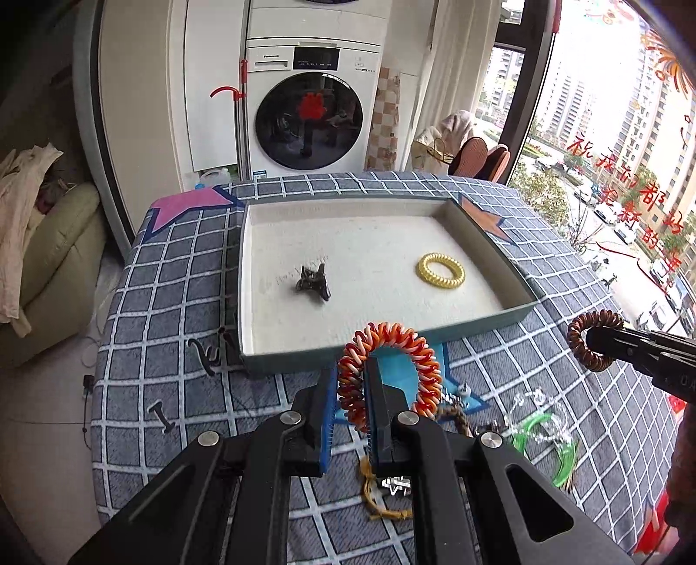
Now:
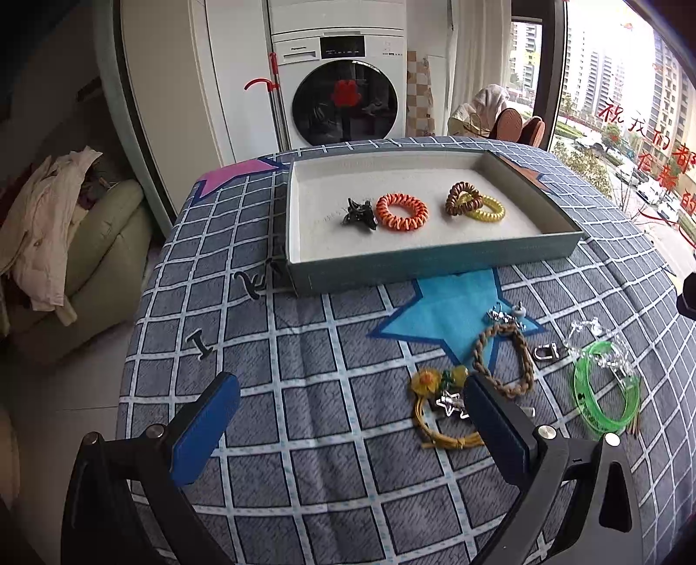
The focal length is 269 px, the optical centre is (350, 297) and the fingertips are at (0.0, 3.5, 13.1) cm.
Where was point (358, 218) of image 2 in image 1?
[310, 286]
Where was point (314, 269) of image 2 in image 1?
[266, 358]
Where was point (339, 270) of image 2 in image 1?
[291, 359]
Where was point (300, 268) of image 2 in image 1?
[252, 358]
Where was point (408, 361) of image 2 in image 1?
[357, 445]
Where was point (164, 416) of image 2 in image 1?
[139, 485]
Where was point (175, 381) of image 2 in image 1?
[143, 452]
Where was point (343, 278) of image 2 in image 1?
[296, 364]
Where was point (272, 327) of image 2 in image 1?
[230, 409]
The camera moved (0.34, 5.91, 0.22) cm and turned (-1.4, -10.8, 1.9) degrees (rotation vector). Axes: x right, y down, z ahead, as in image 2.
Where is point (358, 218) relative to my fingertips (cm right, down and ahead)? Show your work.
In image 1: (310, 286)
Lens distortion: small
Without the rotation = (310, 286) rotated by (1.4, 10.8, -1.9) degrees = (361, 280)
Parallax in y = 280 - 218 = 62 px
Pixels from centre = 280 - 297 = -17 px
Depth = (focal length * move down - pixels from centre * move ahead) / parallax = (269 * 5.91 - (-17) * 0.22) / 62 = (1589.79 - (-3.74)) / 62 = 1593.53 / 62 = 25.7 cm
Right of the camera ≈ 0.7 cm
Down from the camera ≈ -7.7 cm
Offset = (right, down, depth) - fingertips = (0.7, -7.7, 25.7) - (0.0, 3.5, 13.1) = (0.7, -11.2, 12.6) cm
Between the fingers? no
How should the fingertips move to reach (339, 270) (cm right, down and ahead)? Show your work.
In image 1: (291, 359)
Lens distortion: small
Without the rotation = (291, 359) rotated by (1.4, 10.8, -1.9) degrees = (345, 352)
Parallax in y = 352 - 270 = 82 px
Pixels from centre = 352 - 297 = 55 px
Depth = (focal length * move down - pixels from centre * move ahead) / parallax = (269 * 5.91 - 55 * 0.22) / 82 = (1589.79 - 12.1) / 82 = 1577.69 / 82 = 19.2 cm
Right of the camera = (x - centre x) * depth / focal length = (339 - 350) * 19.2 / 269 = -0.8 cm
Down from the camera = (y - centre y) * depth / focal length = (270 - 297) * 19.2 / 269 = -1.9 cm
Offset = (right, down, depth) - fingertips = (-0.8, -1.9, 19.2) - (0.0, 3.5, 13.1) = (-0.8, -5.4, 6.1) cm
Between the fingers? no
